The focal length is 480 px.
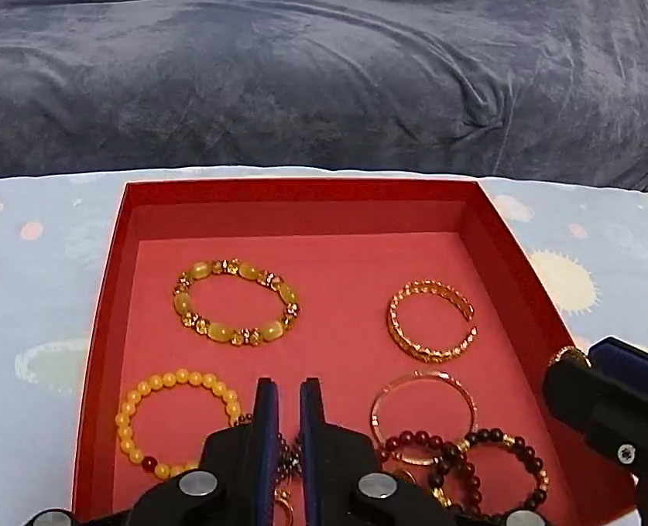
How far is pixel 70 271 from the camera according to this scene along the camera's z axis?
0.283 metres

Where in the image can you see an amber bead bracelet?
(235,303)

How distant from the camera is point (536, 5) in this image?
965 mm

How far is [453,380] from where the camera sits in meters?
0.259

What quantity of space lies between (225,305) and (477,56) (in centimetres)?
77.1

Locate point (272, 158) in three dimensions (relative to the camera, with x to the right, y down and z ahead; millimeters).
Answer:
(-87, -179, 797)

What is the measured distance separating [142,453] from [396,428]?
0.129 m

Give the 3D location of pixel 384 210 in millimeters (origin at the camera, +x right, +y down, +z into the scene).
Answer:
(42, -37, 328)

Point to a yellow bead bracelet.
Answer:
(176, 423)

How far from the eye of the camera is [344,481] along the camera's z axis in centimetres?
8.2

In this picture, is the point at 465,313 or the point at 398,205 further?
the point at 398,205

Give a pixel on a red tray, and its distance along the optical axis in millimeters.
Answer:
[300,189], 304 millimeters

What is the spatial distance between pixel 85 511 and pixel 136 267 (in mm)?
173

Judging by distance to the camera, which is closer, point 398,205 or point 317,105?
point 398,205

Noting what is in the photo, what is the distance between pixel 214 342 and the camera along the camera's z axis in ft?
0.855

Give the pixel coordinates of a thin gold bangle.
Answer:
(420, 408)

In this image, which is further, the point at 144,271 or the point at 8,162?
the point at 8,162

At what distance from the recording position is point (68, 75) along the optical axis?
655 millimetres

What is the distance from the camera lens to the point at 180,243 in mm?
311

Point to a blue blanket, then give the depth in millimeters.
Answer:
(272, 21), 777 millimeters

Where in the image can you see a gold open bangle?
(433, 322)

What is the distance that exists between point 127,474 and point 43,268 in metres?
0.161

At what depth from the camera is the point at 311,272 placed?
0.308 metres
